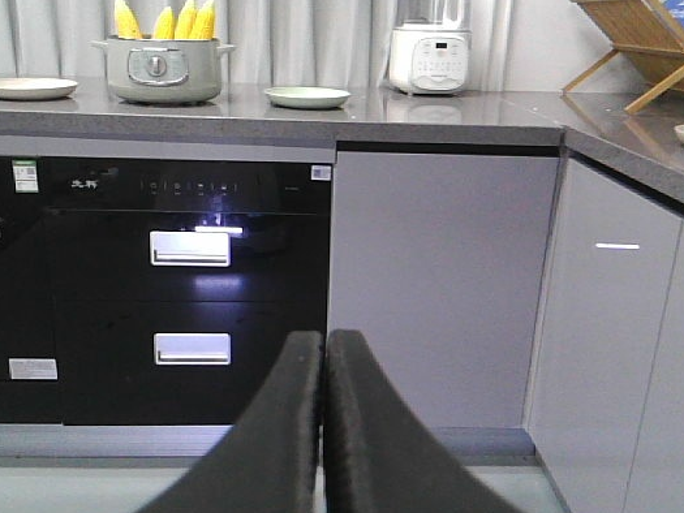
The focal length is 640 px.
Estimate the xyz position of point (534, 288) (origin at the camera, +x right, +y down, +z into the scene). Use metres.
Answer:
(0.424, 0.070, 1.434)

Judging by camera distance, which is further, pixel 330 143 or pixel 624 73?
pixel 624 73

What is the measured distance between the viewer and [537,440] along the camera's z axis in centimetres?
147.7

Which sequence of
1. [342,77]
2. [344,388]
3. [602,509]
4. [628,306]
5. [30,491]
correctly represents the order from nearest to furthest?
[344,388]
[628,306]
[602,509]
[30,491]
[342,77]

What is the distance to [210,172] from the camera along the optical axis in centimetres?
126.5

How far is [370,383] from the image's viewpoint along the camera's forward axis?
3.87 inches

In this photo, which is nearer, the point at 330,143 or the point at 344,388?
the point at 344,388

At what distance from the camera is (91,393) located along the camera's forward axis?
1447 millimetres

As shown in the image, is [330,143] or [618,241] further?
[330,143]

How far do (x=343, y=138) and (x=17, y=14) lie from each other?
1.12 meters

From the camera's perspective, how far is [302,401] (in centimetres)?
9.1

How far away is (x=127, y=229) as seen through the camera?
130.7 cm

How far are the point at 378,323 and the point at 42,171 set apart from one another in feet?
2.50

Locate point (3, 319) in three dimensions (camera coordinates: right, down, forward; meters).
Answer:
(-0.711, 0.133, 1.364)

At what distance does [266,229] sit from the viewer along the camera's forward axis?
1328 millimetres

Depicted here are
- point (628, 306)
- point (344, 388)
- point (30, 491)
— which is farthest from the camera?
point (30, 491)

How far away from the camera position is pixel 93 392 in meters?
1.45

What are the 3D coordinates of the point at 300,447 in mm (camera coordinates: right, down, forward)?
(-5, 23, 80)

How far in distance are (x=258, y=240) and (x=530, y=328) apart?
2.105 ft

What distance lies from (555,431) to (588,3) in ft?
3.61

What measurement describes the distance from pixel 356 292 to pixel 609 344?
499 mm

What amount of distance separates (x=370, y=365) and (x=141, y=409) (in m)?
1.48

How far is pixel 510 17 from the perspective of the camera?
1810mm
